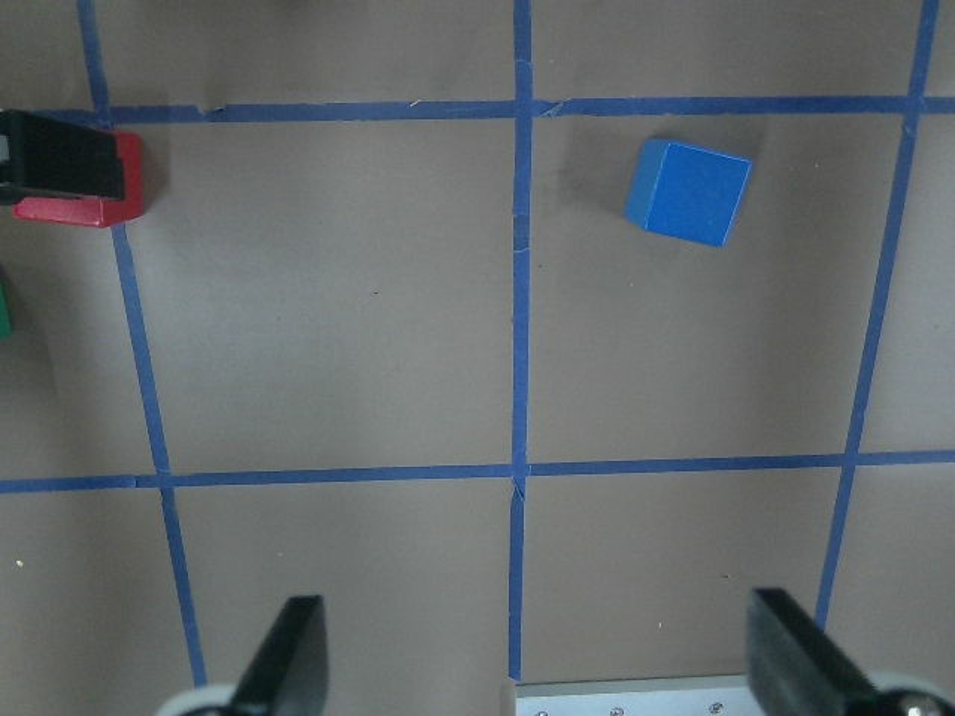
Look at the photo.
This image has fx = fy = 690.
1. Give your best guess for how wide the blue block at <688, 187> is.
Approx. 6.2 cm
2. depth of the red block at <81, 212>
Approx. 37.1 cm
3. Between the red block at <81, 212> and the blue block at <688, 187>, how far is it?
Approx. 32.8 cm
